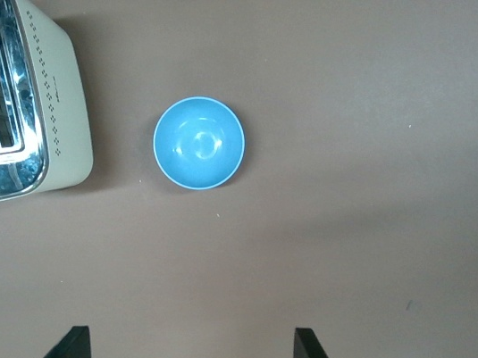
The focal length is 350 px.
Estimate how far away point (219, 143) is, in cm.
54.9
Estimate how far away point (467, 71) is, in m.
0.541
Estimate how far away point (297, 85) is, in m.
0.548
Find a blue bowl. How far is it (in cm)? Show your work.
Position in the image: (197, 137)
Edges: (199, 96), (199, 189)
Apparent span = 189 - 96 = 93 px
Real span ≈ 14.0 cm
Depth = focal length · real span / apparent span = 350 · 14.0 / 93 = 52.7 cm
